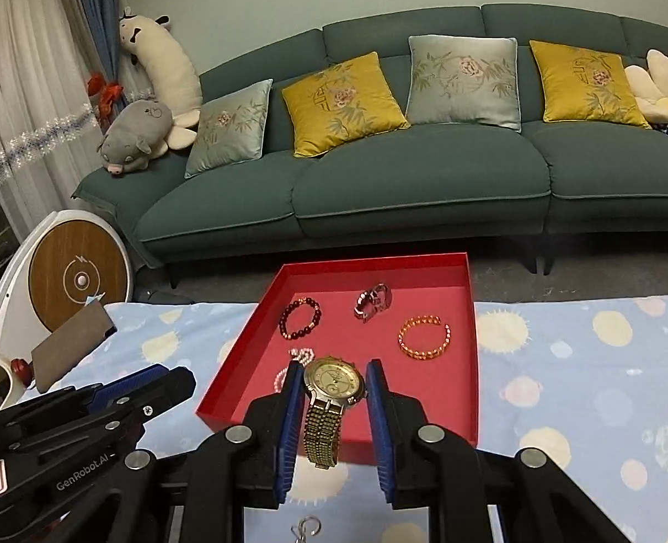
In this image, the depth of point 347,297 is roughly 44 cm.
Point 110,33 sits 123 cm from the camera.
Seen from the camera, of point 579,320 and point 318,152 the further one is point 318,152.
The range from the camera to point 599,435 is 20 cm.
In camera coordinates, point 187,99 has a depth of 152 cm.
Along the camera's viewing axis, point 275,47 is 133 cm out.
